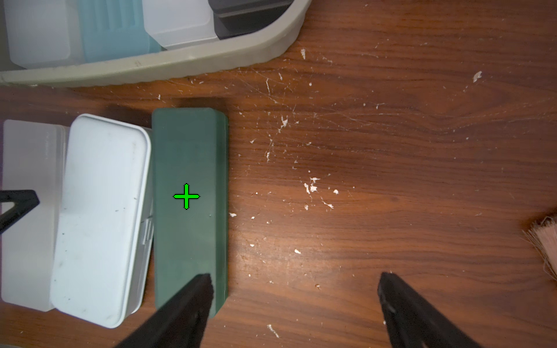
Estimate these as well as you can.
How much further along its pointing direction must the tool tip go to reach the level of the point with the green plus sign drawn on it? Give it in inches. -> 4.0 inches
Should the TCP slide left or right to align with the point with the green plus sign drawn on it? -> left
